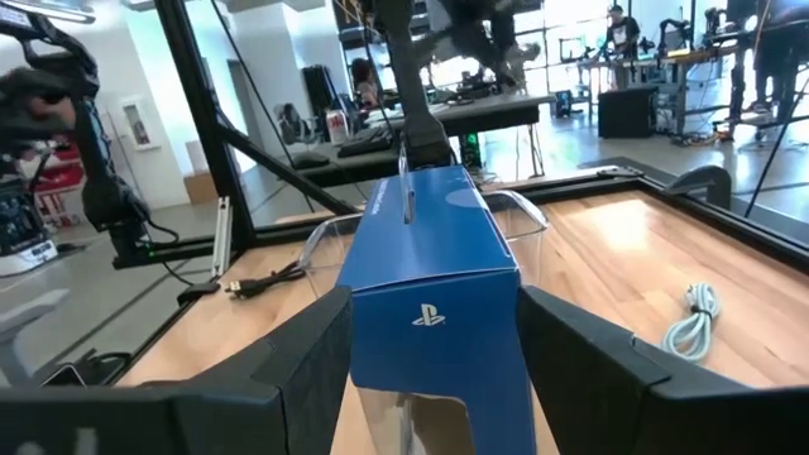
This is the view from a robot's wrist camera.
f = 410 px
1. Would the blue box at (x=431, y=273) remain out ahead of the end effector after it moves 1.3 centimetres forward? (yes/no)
yes
